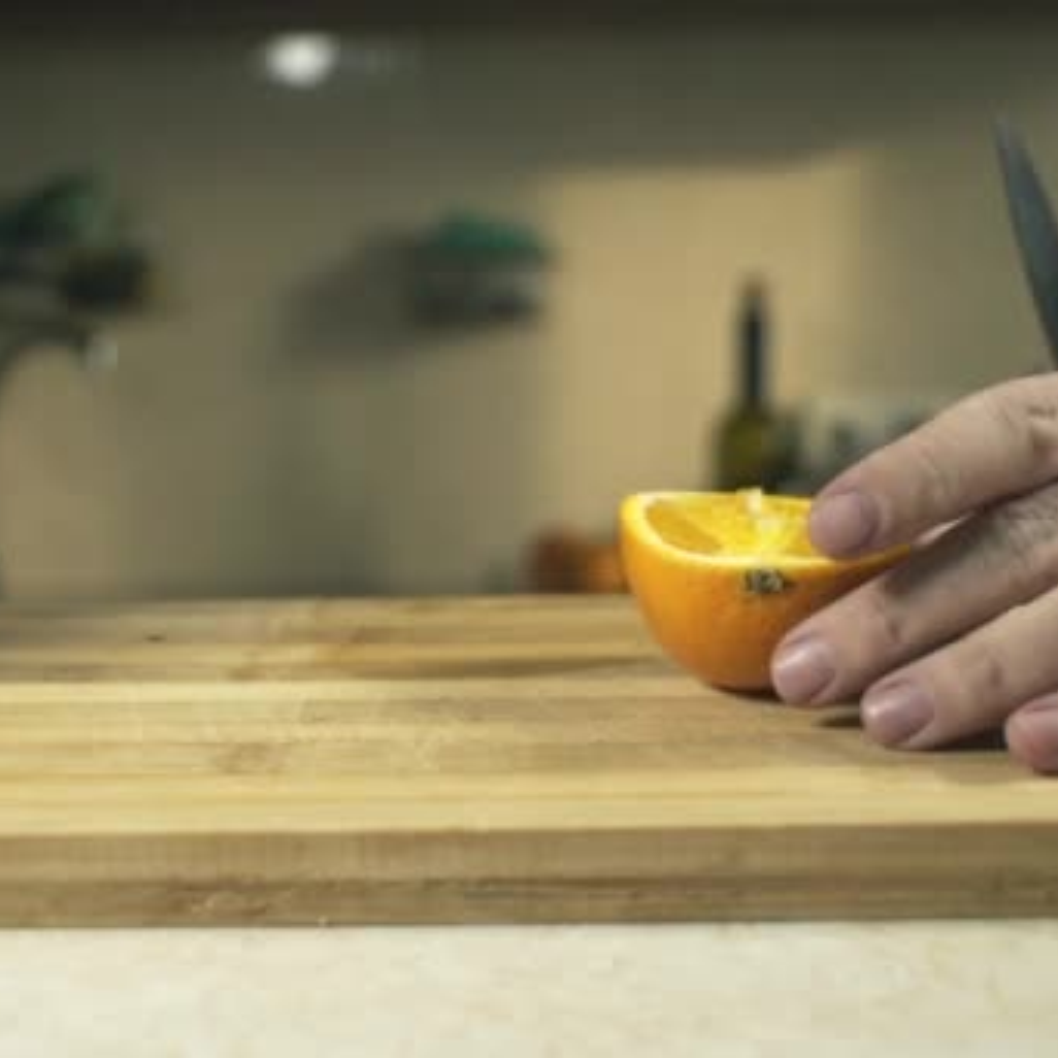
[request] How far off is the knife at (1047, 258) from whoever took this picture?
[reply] 86.4 centimeters.
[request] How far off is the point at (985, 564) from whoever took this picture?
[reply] 77.5 centimeters.
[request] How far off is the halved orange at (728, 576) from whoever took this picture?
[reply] 78.9 centimeters.
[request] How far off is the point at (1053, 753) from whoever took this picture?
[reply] 73.0 centimeters.
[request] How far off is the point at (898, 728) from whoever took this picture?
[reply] 74.9 centimeters.
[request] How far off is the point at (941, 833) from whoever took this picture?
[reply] 69.2 centimeters.
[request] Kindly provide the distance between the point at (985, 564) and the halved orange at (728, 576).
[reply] Approximately 6.7 centimeters.
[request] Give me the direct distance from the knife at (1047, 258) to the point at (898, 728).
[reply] Close to 18.3 centimeters.
